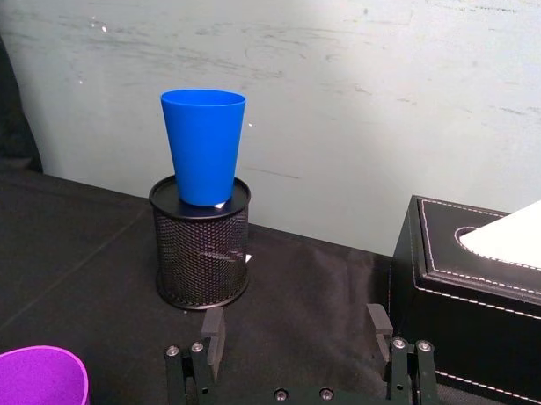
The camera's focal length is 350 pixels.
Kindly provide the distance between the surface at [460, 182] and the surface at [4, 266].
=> Around 640 mm, point to point.
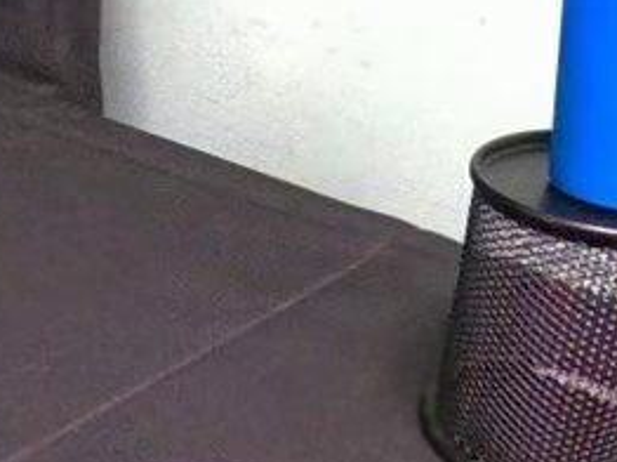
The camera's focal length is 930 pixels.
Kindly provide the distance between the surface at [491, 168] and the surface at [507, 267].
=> Around 37 mm, point to point.
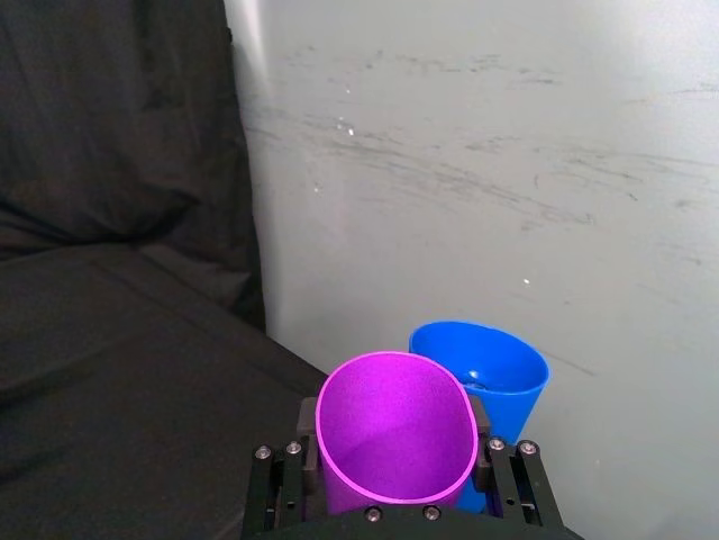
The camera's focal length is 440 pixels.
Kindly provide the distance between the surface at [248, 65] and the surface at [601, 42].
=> Around 605 mm, point to point.
